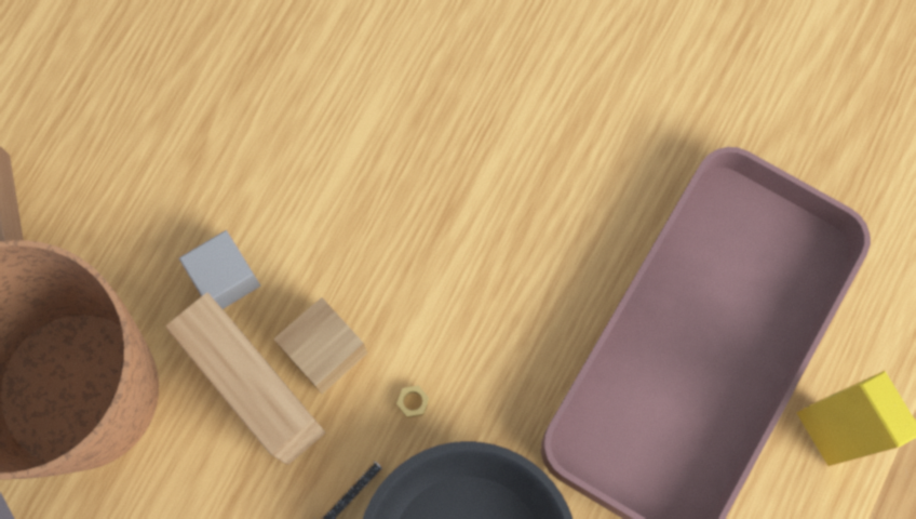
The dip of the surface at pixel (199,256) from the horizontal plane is 0°.
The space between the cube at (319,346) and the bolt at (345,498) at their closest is 3.9 cm.
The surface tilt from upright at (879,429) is 0°.
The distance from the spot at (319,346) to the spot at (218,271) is 5.7 cm.
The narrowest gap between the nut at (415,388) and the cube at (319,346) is 2.3 cm.
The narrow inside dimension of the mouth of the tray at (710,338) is 7.9 cm.
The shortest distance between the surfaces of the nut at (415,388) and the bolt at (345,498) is 2.4 cm.
